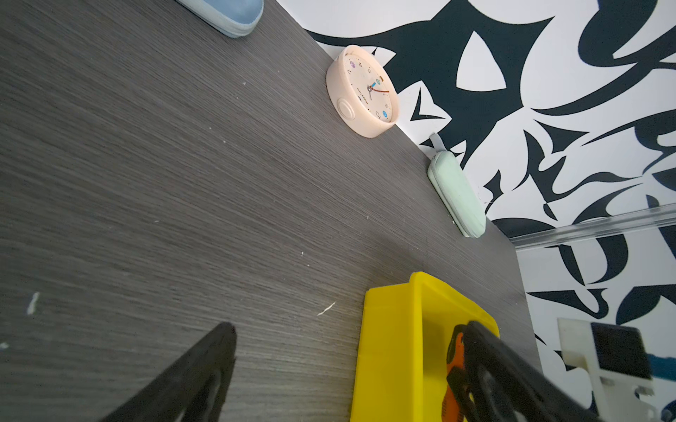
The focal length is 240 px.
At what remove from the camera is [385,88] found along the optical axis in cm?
40.0

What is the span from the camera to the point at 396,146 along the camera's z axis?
1.465ft

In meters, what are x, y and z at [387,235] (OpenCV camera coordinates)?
(0.067, 0.039, 0.340)

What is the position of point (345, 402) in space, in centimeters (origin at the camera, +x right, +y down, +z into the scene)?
(0.4, 17.1, 21.9)

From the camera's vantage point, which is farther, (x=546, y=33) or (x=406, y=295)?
(x=546, y=33)

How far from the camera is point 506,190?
1.979 ft

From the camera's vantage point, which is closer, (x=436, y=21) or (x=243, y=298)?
(x=243, y=298)

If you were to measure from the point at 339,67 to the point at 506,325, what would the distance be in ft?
2.046

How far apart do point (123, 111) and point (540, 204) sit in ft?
2.717

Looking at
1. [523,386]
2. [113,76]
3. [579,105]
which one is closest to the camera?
[523,386]

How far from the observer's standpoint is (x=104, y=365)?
0.129 meters

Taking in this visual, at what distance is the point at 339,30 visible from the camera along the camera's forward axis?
0.366m

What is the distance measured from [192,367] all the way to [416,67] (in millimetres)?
451

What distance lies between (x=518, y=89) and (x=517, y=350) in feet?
1.737

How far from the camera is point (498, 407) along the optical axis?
0.257 feet

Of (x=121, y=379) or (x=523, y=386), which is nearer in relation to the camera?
(x=523, y=386)

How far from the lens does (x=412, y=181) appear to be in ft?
1.469

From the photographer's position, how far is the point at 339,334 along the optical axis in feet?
0.774

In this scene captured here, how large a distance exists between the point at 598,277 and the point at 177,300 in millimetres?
924

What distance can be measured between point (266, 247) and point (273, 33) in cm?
25.8

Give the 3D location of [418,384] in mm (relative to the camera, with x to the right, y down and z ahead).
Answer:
(59, 128, 181)

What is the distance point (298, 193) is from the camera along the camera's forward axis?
0.253 m

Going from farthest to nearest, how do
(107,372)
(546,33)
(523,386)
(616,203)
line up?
(616,203), (546,33), (107,372), (523,386)
